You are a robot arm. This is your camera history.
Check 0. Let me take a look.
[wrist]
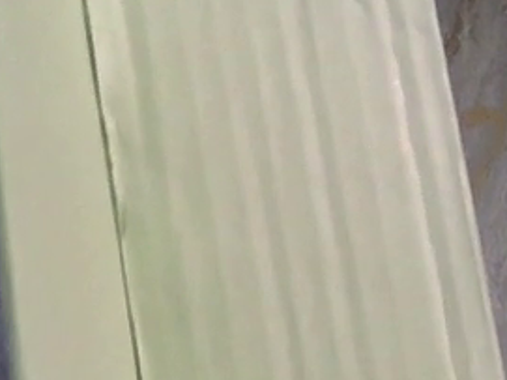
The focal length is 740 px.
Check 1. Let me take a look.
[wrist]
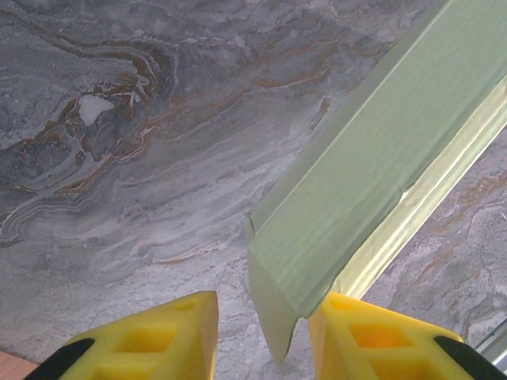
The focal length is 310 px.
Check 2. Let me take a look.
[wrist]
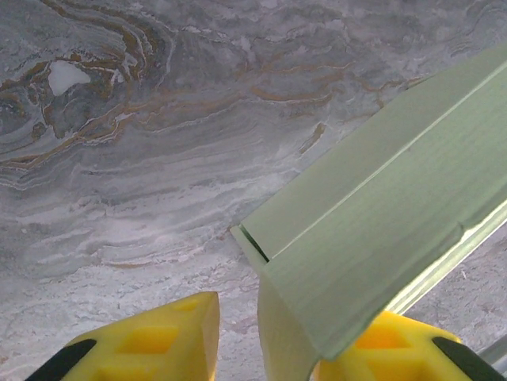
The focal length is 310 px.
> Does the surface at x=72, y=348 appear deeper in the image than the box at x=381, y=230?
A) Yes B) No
B
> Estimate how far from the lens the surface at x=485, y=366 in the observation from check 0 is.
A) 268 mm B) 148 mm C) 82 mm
C
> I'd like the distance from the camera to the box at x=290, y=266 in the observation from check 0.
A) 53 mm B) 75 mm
B
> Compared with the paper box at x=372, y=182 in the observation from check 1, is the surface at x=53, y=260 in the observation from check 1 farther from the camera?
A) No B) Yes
B
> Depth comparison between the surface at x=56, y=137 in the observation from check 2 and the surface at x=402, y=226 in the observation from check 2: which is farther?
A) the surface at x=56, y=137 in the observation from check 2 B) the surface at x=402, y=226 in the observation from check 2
A
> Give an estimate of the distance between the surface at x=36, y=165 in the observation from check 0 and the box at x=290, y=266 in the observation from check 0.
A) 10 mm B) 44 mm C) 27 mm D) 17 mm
C
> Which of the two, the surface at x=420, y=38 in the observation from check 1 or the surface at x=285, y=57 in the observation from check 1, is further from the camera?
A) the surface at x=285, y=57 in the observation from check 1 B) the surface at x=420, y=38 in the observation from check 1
A
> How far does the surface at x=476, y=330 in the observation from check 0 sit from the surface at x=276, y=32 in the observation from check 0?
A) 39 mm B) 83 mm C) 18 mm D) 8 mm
A
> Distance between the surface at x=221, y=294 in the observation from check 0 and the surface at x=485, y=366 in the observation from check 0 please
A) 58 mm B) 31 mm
B
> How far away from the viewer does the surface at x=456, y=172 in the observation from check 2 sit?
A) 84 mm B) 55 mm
A
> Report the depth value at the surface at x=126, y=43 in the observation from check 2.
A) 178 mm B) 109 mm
A
